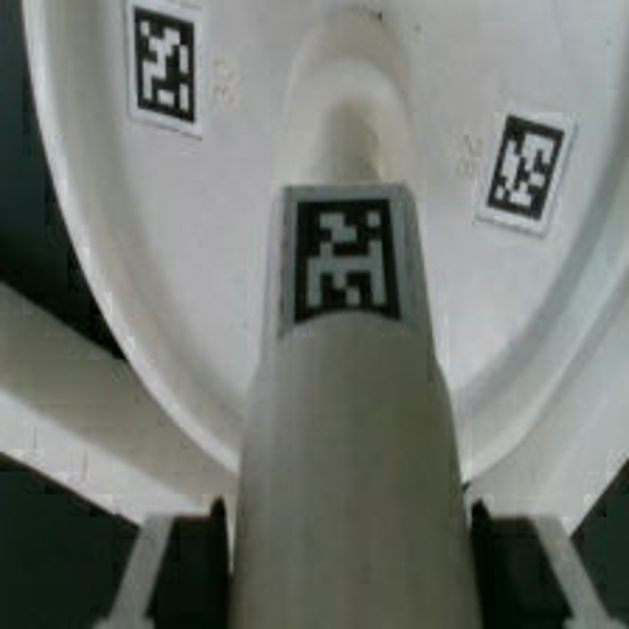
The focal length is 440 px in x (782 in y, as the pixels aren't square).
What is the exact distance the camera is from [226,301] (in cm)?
18.3

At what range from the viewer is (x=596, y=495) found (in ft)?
0.567

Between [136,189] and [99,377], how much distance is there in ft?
0.181

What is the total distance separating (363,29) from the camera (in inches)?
5.39

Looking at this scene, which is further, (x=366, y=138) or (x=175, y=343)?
(x=175, y=343)

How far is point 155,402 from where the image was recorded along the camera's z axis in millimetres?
198

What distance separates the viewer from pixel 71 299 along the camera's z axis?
0.624 feet

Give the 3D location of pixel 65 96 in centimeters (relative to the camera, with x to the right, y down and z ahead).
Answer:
(-8.6, -4.1, 15.2)

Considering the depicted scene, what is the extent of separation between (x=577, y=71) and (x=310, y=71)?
0.296 ft

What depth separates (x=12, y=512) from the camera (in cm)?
24.2

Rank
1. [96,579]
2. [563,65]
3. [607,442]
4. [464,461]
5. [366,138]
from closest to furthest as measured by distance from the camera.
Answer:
[366,138]
[563,65]
[607,442]
[464,461]
[96,579]

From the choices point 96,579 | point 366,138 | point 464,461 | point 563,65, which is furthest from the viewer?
point 96,579

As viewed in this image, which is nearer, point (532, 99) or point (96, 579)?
point (532, 99)

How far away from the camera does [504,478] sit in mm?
192

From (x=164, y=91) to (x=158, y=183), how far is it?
0.021m

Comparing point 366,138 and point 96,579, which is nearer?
point 366,138

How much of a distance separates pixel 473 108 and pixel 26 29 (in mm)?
148

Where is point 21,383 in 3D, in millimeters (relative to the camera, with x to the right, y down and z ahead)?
(-119, 17, 177)

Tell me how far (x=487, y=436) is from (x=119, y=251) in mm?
153

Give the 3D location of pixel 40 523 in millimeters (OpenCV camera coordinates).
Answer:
(-153, 66, 244)

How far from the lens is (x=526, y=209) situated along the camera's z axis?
0.162 m

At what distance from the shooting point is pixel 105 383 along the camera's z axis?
7.56 inches
